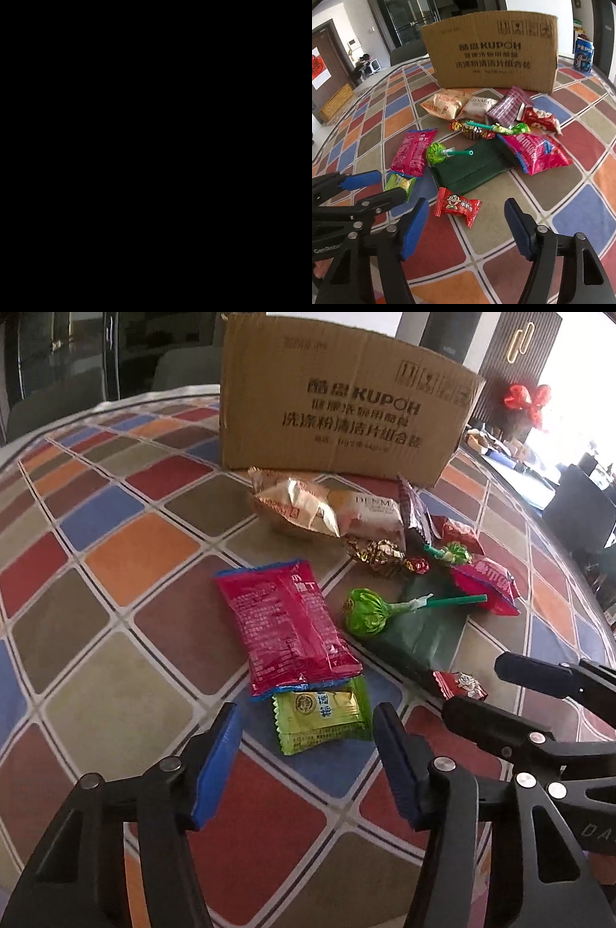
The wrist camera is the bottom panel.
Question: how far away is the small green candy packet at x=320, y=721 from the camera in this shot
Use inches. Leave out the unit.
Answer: 4.6

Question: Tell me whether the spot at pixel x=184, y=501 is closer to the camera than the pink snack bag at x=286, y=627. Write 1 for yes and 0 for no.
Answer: 0

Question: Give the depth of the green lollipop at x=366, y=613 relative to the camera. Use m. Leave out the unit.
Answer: 0.143

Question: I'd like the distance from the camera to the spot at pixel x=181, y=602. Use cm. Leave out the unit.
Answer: 15.3

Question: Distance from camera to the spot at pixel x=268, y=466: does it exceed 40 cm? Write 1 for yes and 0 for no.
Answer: 0

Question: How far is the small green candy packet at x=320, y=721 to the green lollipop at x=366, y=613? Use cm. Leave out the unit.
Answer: 5.8

